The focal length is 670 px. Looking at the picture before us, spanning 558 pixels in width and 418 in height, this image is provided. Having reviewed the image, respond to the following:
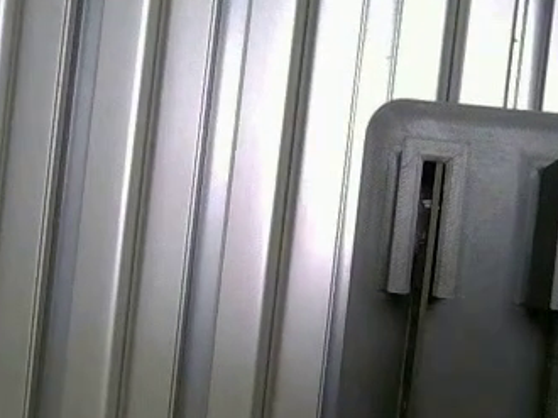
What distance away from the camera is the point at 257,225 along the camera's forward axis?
0.599 ft

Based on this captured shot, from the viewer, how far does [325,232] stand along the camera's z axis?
18.0 centimetres

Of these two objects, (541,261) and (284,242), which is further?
(284,242)

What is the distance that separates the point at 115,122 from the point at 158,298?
4.9 centimetres

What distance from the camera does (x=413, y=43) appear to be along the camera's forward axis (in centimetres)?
18.2

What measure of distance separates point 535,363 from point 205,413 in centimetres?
8.9

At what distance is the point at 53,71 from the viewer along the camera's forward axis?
0.195 m

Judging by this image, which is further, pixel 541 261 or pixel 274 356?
pixel 274 356

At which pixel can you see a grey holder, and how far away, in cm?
(477, 388), 16.1 cm

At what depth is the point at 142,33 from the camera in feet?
0.631

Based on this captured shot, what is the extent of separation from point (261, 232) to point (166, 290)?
3.0 centimetres

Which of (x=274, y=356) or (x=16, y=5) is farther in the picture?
(x=16, y=5)

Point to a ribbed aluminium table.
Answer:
[56,305]

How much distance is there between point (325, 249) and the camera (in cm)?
17.9

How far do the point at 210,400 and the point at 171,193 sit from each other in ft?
0.187

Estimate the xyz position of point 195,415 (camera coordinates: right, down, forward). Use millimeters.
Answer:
(-23, 57, 181)

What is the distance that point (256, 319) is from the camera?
18.0 cm

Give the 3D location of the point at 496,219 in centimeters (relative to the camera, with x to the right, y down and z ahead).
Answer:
(5.5, 0.2, 16.5)

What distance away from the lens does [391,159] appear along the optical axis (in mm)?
169
